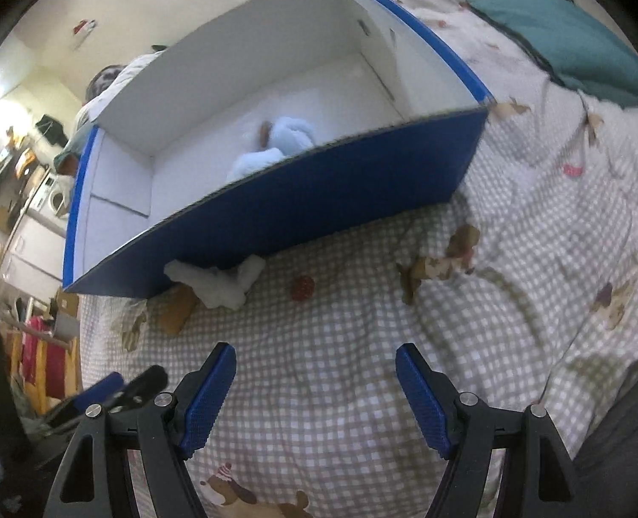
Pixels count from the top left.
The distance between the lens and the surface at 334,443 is 111 mm.
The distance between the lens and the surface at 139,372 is 190 mm.
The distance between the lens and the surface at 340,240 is 198 mm.
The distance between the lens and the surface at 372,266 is 177 mm.
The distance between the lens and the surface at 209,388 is 79 mm.
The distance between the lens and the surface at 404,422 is 104 mm.
